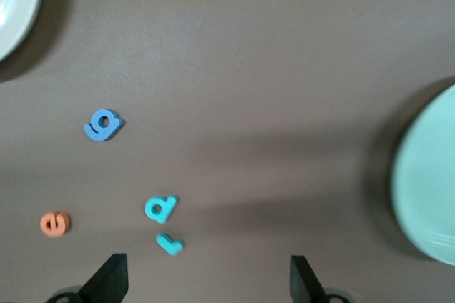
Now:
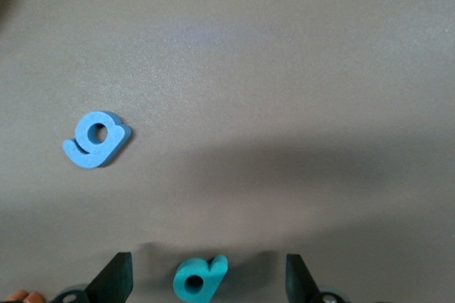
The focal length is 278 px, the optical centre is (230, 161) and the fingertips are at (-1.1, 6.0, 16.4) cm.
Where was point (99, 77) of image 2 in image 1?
[106, 88]
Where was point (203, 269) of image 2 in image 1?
[162, 201]
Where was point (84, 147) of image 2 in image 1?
[95, 129]
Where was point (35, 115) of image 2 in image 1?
[66, 108]
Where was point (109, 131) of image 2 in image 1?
[111, 121]
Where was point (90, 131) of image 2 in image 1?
[99, 120]
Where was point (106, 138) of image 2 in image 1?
[109, 125]
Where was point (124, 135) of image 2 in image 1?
[119, 123]
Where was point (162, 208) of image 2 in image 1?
[140, 165]
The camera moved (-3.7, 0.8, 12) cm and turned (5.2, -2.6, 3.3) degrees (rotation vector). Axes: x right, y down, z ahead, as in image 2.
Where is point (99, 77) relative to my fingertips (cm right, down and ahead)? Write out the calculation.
In image 1: (106, 88)
Lens distortion: small
With the camera's turn undone = (106, 88) rotated by (-5.2, 2.6, -3.3) degrees = (120, 122)
Shift in y = 122 − 77 = 45 px
Pixels from centre = 122 − 161 = -39 px
Depth = (focal length × move down − pixels from centre × move ahead) ÷ shift = (278 × 0.8 − (-39) × 12) ÷ 45 = (222.4 − (-468)) ÷ 45 = 690.4 ÷ 45 = 15.3 cm
Right of the camera = (x − centre x) × depth ÷ focal length = (99 − 230) × 15.3 ÷ 278 = -7.2 cm
Down from the camera = (y − centre y) × depth ÷ focal length = (77 − 161) × 15.3 ÷ 278 = -4.6 cm
Offset = (right, down, depth) − fingertips = (-7.2, -4.6, 15.3) − (-1.1, 6.0, 16.4) = (-6.1, -10.6, -1.1) cm
If I closed now, would that point be between the fingertips? no
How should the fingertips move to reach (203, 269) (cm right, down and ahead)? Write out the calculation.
In image 1: (162, 201)
Lens distortion: small
With the camera's turn undone = (162, 201) rotated by (-5.2, 2.6, -3.3) degrees = (177, 230)
Shift in y = 230 − 269 = -39 px
Pixels from centre = 230 − 161 = 69 px
Depth = (focal length × move down − pixels from centre × move ahead) ÷ shift = (278 × 0.8 − 69 × 12) ÷ (-39) = (222.4 − 828) ÷ (-39) = -605.6 ÷ (-39) = 15.5 cm
Right of the camera = (x − centre x) × depth ÷ focal length = (203 − 230) × 15.5 ÷ 278 = -1.5 cm
Down from the camera = (y − centre y) × depth ÷ focal length = (269 − 161) × 15.5 ÷ 278 = 6.0 cm
Offset = (right, down, depth) − fingertips = (-1.5, 6.0, 15.5) − (-1.1, 6.0, 16.4) = (-0.4, 0.0, -0.9) cm
If I closed now, would that point be between the fingertips? yes
